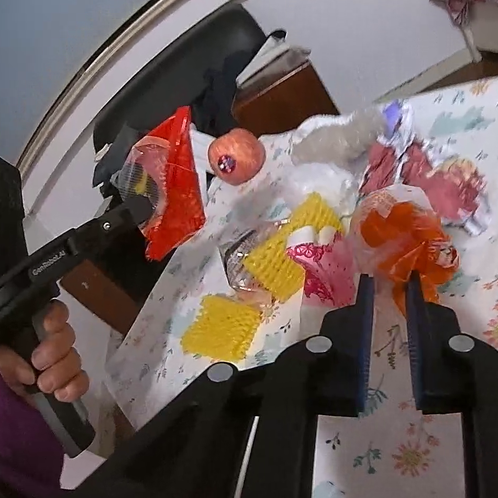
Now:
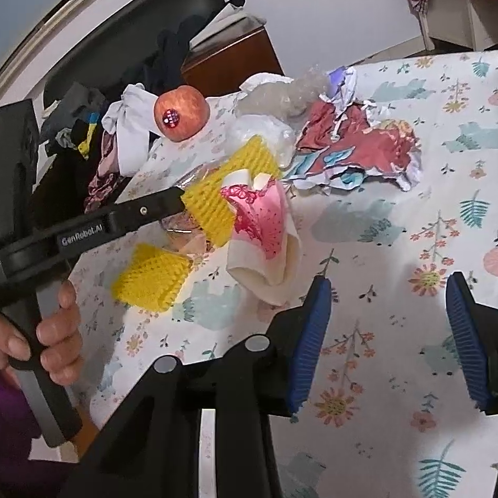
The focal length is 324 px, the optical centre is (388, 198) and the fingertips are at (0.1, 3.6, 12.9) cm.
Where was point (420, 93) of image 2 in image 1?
[479, 123]
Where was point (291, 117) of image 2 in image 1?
[351, 160]
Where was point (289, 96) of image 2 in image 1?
[346, 139]
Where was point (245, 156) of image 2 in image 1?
[307, 214]
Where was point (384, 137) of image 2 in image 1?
[449, 182]
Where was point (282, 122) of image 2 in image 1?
[342, 169]
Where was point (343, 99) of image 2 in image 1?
[402, 139]
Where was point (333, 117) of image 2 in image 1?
[393, 159]
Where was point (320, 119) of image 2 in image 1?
[380, 163]
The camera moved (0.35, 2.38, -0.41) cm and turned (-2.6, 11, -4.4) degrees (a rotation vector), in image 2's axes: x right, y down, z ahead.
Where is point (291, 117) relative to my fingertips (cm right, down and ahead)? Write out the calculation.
Match in image 1: (351, 160)
Lens distortion: too large to triangulate
Estimated depth ≈ 27.9 cm
Right of the camera ≈ -8.8 cm
Down from the camera ≈ -7.5 cm
From the fingertips = (right, down, depth) − fingertips = (-8.8, -7.5, 27.9) − (0.1, 3.6, 12.9) = (-8.9, -11.1, 15.0) cm
Would the fingertips close on that exact spot? no
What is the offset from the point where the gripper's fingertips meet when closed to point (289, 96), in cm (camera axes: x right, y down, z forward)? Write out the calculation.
Match in image 1: (346, 139)
Lens distortion: too large to triangulate
Estimated depth ≈ 27.8 cm
Right of the camera ≈ -9.1 cm
Down from the camera ≈ -9.5 cm
From the fingertips = (right, down, depth) − fingertips = (-9.1, -9.5, 27.8) − (0.1, 3.6, 12.9) = (-9.2, -13.1, 14.9) cm
Would the fingertips close on that exact spot? no
